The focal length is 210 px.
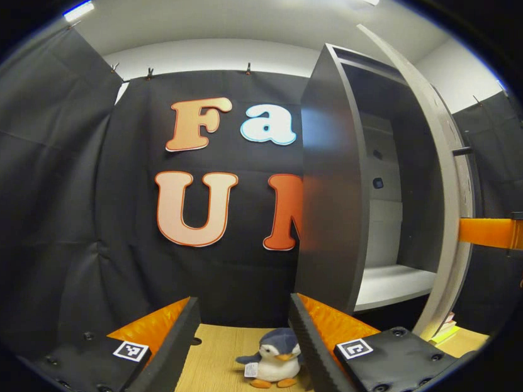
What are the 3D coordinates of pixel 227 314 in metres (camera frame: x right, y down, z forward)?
(-0.118, 0.517, 0.643)

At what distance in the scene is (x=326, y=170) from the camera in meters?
0.429

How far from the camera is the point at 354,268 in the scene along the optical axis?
0.850ft

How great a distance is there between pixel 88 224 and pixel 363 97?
113.1 centimetres

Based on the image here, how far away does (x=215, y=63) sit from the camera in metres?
0.934

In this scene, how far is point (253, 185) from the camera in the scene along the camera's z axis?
727 millimetres

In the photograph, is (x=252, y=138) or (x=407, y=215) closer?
(x=407, y=215)

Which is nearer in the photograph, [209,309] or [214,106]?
[209,309]

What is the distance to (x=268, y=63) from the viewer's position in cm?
95.7

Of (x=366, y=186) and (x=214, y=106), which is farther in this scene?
(x=214, y=106)

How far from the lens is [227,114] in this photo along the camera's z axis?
82.3 centimetres

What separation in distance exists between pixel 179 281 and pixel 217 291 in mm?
161

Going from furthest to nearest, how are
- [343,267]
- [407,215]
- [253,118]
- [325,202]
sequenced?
[253,118]
[407,215]
[325,202]
[343,267]

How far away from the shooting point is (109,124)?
0.707m

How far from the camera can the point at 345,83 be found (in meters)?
0.310

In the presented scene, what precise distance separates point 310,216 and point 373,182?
0.278 meters

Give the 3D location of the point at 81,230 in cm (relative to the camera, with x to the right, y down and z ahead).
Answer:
(-67.9, 13.9, 52.5)

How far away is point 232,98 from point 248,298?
996mm

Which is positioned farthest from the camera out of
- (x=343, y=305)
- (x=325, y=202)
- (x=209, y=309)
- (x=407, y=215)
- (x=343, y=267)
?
(x=209, y=309)

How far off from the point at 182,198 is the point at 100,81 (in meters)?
0.870

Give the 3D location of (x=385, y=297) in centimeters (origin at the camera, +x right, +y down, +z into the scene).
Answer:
(23.2, 20.2, 26.9)

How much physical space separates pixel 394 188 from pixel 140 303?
1.129 m

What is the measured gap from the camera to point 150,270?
2.180 feet
